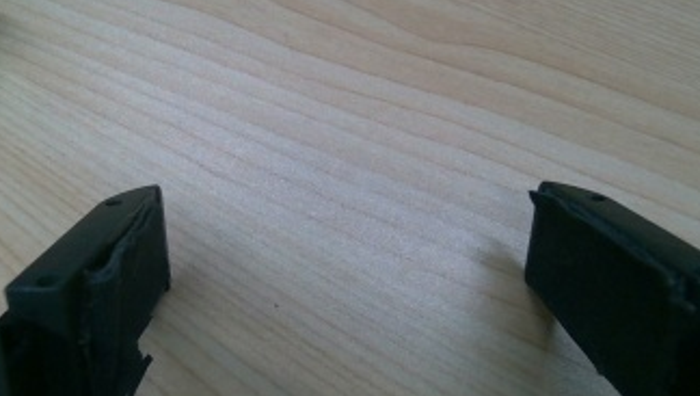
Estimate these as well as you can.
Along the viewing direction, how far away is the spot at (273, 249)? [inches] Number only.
4.1

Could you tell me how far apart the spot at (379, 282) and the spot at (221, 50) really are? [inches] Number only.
3.1

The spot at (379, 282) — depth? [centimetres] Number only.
10.4

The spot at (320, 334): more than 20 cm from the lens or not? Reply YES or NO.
NO.

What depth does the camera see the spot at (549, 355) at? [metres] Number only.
0.100

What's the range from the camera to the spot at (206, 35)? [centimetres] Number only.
13.2

